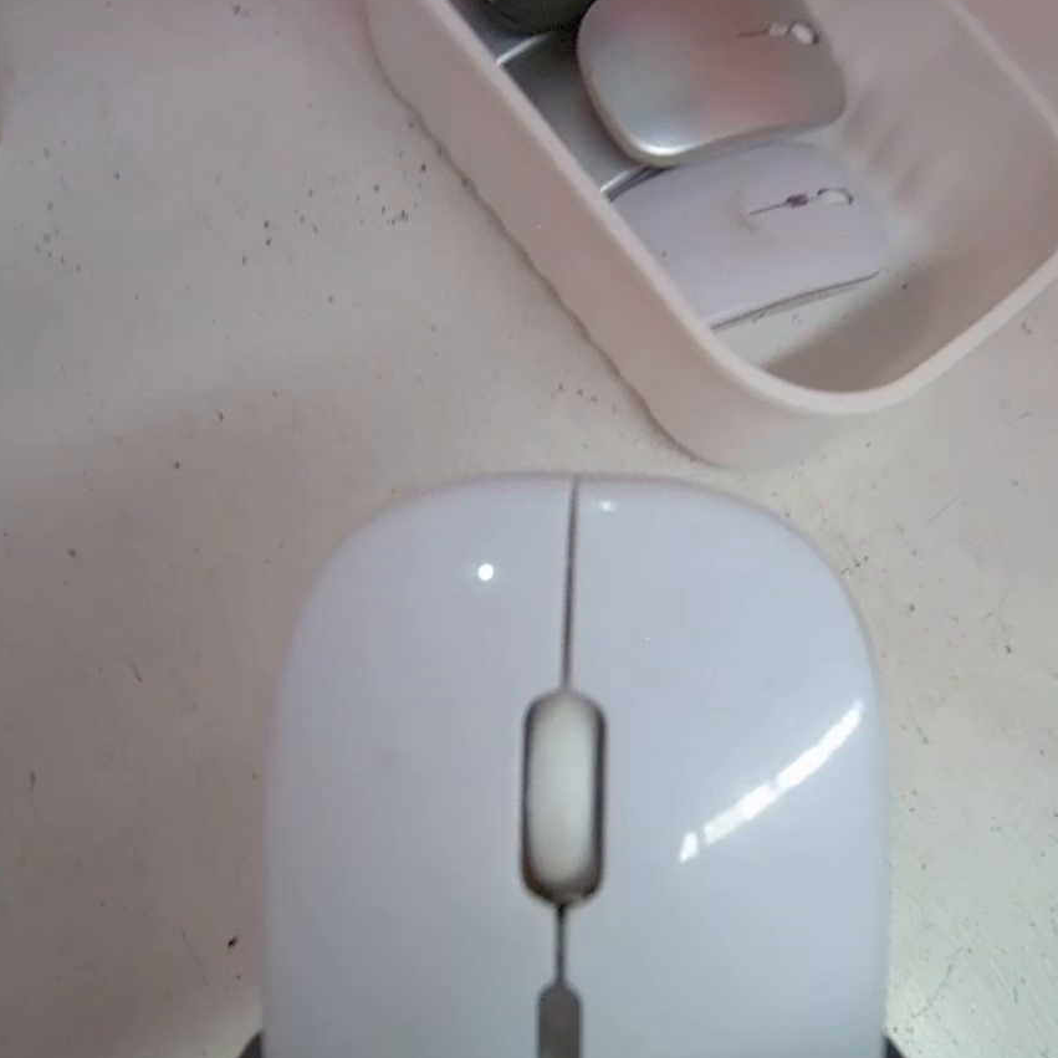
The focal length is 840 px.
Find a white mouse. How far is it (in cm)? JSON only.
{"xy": [763, 231], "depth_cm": 28.4}
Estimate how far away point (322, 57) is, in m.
0.30
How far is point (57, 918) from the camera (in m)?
0.21
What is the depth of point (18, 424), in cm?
24.1
